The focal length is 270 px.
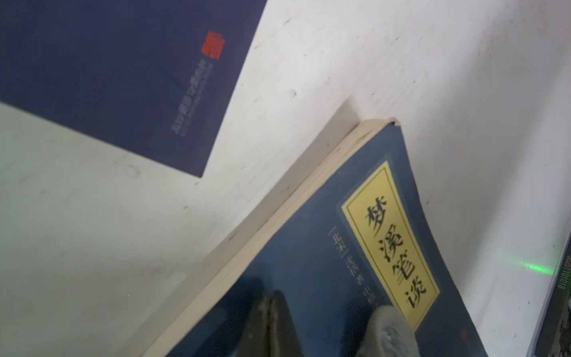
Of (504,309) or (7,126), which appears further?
(504,309)

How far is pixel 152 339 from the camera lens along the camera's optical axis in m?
0.084

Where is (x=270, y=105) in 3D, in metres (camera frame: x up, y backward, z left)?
(0.025, -0.094, 0.006)

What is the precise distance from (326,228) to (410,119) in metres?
0.077

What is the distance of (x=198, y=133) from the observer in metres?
0.078

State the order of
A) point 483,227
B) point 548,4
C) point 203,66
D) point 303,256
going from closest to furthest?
1. point 203,66
2. point 303,256
3. point 483,227
4. point 548,4

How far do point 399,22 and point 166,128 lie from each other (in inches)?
4.74

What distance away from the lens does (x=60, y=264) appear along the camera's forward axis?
2.66 inches

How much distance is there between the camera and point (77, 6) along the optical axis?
5.7cm

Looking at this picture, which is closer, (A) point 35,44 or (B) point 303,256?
(A) point 35,44

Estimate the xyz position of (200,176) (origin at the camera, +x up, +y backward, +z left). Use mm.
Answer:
(1, -82, 26)

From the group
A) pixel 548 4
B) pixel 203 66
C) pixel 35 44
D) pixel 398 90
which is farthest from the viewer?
pixel 548 4

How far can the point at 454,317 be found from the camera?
0.181 meters

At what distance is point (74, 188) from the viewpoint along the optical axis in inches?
2.60

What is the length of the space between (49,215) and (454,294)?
8.01 inches

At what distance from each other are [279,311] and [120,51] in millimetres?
81

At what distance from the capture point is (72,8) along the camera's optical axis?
57 millimetres

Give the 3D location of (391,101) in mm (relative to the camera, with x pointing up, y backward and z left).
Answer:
(36, -132, -52)

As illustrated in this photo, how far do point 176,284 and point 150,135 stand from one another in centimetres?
4.4

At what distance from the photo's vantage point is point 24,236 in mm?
62

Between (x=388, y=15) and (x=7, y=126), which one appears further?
(x=388, y=15)

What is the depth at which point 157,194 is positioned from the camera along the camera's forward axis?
7.8 cm

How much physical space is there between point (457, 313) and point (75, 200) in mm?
211
